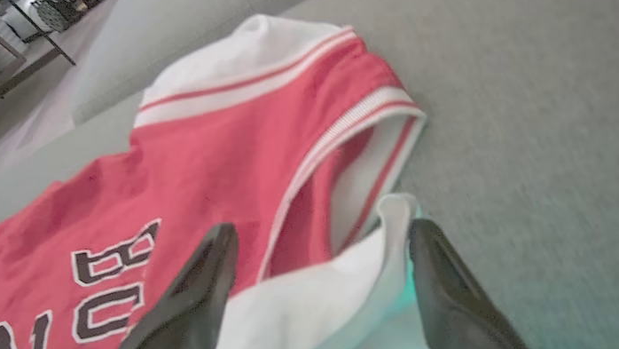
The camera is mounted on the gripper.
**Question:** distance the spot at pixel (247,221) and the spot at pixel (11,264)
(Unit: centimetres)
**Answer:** roughly 19.1 centimetres

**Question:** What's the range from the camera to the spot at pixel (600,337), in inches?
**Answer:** roughly 4.6 inches

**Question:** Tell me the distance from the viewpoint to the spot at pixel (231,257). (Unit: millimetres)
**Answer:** roughly 103 millimetres

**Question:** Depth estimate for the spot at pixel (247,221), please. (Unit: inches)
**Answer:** roughly 7.8 inches

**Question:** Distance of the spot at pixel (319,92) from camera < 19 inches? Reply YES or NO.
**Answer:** YES

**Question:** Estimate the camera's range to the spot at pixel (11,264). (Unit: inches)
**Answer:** roughly 11.1 inches

